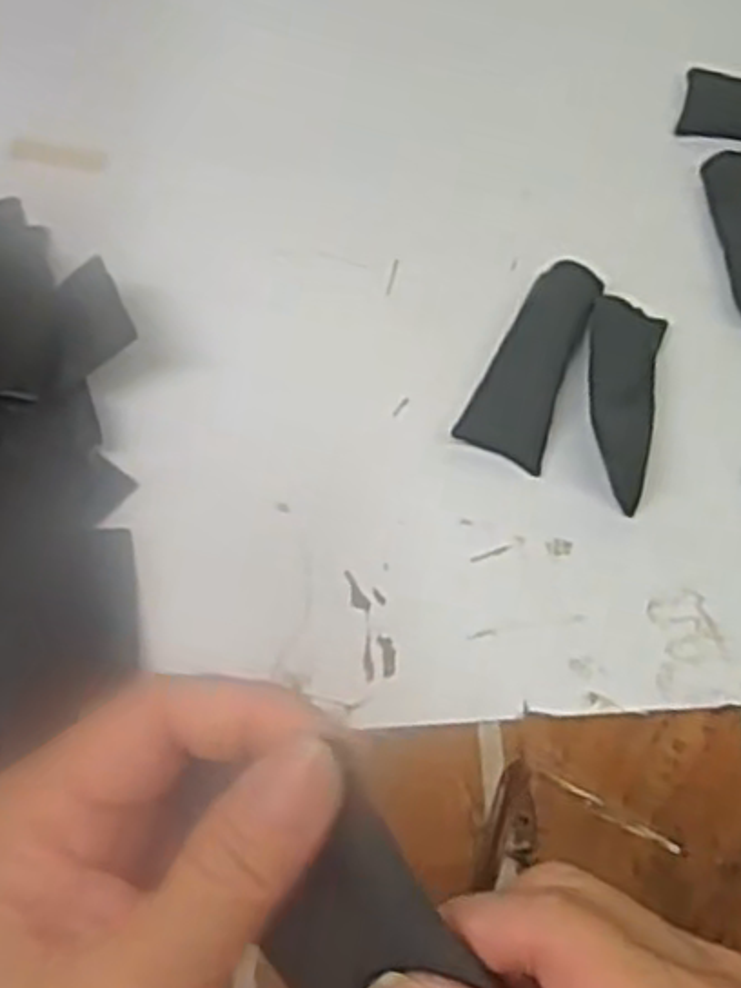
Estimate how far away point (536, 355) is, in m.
0.547
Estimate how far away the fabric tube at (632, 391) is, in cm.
54.7
